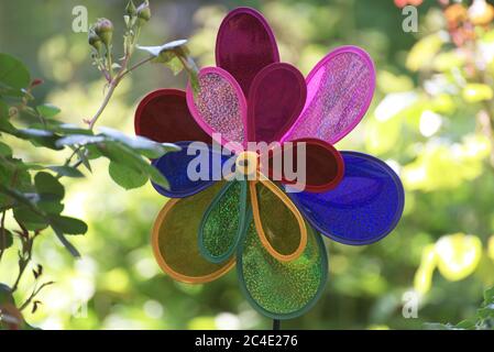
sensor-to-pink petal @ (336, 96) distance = 111.7 cm.
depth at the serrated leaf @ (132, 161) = 95.8 cm.
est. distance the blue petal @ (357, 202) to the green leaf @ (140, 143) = 26.9 cm.
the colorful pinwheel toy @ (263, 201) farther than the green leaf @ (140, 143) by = 19.7 cm.
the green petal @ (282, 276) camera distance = 111.0 cm.
